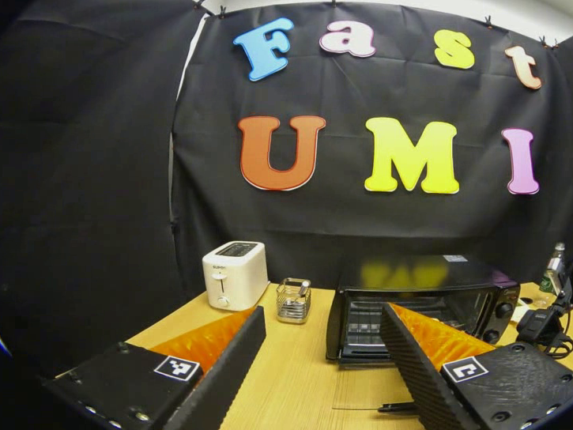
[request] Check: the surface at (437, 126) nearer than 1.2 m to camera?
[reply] yep
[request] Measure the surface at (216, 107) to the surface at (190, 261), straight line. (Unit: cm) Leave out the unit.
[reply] 65.4
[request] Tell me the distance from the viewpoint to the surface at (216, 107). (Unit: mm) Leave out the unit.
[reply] 822
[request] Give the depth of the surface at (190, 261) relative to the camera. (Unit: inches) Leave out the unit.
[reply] 36.1
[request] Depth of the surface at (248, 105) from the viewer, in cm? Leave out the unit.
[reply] 83.2
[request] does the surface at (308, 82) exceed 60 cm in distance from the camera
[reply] yep
